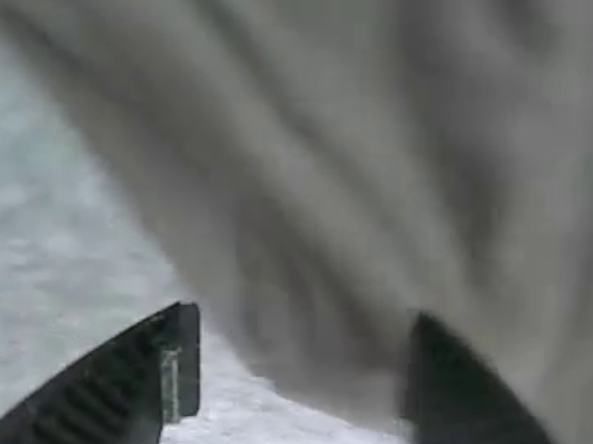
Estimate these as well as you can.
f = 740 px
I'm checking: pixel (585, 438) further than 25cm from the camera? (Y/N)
N
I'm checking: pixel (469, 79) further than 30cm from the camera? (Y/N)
N
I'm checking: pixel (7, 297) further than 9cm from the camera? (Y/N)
Y
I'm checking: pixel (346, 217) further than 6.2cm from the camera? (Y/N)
Y
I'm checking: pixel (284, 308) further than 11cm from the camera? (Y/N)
Y
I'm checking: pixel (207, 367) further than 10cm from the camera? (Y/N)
Y
